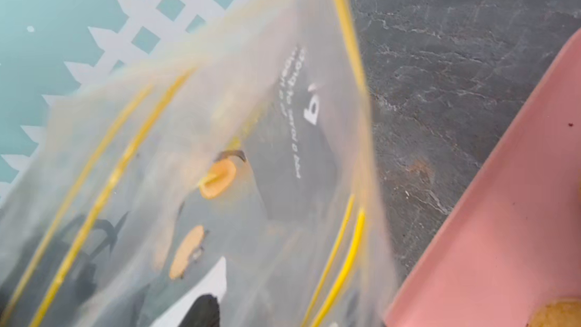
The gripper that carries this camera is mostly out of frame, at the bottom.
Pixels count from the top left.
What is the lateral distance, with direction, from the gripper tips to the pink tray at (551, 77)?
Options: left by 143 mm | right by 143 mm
right by 143 mm
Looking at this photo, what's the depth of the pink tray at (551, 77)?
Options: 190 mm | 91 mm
190 mm
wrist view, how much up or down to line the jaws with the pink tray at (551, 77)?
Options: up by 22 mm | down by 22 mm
up by 22 mm
